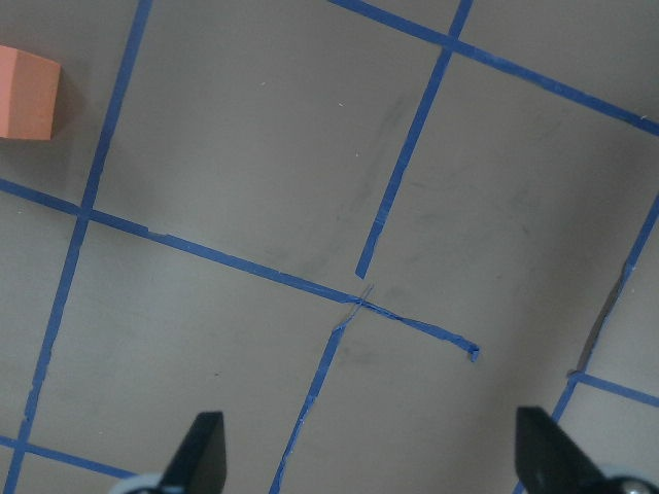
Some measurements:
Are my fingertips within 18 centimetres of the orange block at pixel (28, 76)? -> no
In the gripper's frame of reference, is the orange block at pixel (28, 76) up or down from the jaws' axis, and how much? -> up by 16.3 centimetres
